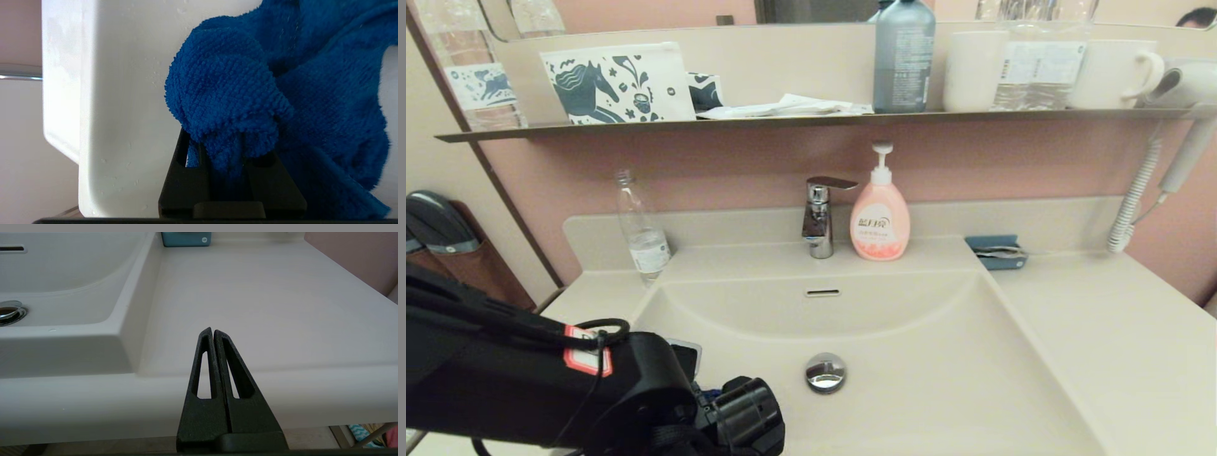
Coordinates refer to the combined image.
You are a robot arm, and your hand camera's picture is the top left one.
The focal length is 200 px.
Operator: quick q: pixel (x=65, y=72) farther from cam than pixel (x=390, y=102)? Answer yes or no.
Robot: yes
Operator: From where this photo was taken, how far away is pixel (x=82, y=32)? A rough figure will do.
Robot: That's 24 centimeters.
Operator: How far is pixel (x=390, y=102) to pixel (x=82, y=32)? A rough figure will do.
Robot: That's roughly 30 centimeters.
